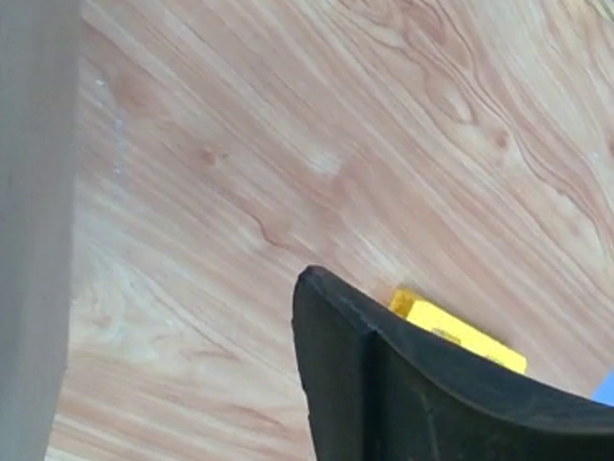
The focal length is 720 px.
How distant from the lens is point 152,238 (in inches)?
12.59

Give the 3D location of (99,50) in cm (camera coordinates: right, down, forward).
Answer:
(-8.1, -7.0, 26.7)

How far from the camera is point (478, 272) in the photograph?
18.23 inches

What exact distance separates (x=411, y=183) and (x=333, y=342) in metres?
0.285

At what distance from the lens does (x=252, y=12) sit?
0.982 ft

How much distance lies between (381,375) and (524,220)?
1.269ft

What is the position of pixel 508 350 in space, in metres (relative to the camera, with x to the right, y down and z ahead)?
(0.121, 0.074, 0.491)

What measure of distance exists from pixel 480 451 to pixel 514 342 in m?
0.463

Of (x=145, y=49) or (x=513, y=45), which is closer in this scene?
(x=145, y=49)

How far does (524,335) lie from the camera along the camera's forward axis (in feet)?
1.712

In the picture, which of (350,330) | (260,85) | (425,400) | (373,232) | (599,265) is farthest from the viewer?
(599,265)

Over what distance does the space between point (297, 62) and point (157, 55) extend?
69 mm

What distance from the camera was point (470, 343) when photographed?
46.2 cm

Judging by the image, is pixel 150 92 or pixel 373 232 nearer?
pixel 150 92

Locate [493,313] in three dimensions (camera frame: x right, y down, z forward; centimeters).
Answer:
(11.2, 5.1, 49.0)

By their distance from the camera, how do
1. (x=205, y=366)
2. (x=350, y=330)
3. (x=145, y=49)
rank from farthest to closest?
(x=205, y=366) → (x=145, y=49) → (x=350, y=330)

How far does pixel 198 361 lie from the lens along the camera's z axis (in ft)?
1.208

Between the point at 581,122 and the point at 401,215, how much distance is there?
13.0cm

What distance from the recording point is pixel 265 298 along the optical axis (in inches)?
14.76

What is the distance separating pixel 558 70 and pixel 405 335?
35.5cm

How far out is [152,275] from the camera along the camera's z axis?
0.328 meters

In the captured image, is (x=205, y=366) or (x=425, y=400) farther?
(x=205, y=366)

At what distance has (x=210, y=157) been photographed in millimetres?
318
